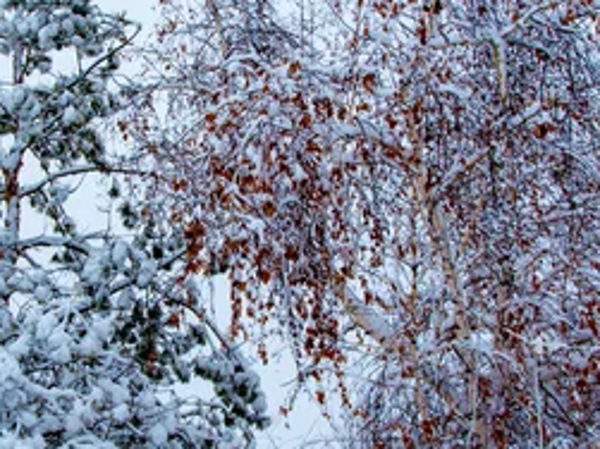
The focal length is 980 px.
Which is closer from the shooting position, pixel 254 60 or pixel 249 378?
pixel 254 60

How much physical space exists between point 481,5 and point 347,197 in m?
1.59

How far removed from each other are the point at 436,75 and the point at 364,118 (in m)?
0.54

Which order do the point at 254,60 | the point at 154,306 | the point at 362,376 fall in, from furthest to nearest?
the point at 154,306, the point at 254,60, the point at 362,376

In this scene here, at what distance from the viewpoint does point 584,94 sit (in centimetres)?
688

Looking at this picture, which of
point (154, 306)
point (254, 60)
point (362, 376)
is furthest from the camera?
point (154, 306)

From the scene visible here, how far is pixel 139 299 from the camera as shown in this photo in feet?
31.1

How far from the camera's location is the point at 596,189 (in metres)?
6.54

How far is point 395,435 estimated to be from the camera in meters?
6.59

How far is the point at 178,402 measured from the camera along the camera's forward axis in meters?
9.08

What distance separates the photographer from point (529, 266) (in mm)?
6453

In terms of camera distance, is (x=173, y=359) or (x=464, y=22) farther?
(x=173, y=359)

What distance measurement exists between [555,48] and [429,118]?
962 mm

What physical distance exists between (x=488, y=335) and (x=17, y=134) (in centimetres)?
593

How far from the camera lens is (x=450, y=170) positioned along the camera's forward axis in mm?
6697

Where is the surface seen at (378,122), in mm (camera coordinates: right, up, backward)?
(512, 679, -6693)

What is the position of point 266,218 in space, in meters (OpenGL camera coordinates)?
(-0.22, 0.04, -6.39)

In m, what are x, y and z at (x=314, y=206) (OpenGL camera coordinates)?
(0.08, 0.12, -6.39)

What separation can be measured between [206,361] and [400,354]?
4151 mm

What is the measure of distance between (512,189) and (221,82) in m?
2.68

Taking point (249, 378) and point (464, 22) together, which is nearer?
point (464, 22)

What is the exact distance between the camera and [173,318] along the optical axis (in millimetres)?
8381

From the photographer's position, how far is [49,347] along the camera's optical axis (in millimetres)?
7785
